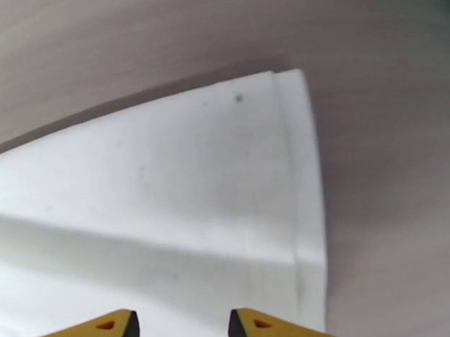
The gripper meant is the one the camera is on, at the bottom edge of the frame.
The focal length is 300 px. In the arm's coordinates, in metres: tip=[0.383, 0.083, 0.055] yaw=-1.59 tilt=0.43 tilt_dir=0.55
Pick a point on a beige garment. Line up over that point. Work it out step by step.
Beige garment: pixel (26, 45)
Where the gripper would land: (217, 270)
Offset right in the picture ≈ -0.104 m
Offset up in the picture ≈ 0.114 m
Picture right, in the arm's axes = (cos(yaw), sin(yaw)) = (cos(-1.59), sin(-1.59)) = (-0.019, -1.000)
Picture up, in the arm's axes = (-sin(yaw), cos(yaw)) = (1.000, -0.019)
Move = offset right · picture right + offset up · picture up = -0.104 · (-0.019, -1.000) + 0.114 · (1.000, -0.019) = (0.116, 0.102) m
Target = tip + move = (0.383, 0.083) + (0.116, 0.102) = (0.499, 0.185) m
Length of the move = √(0.116² + 0.102²) = 0.154 m
Lined up to begin with (within 0.02 m)? 0.154 ≥ 0.02, so no
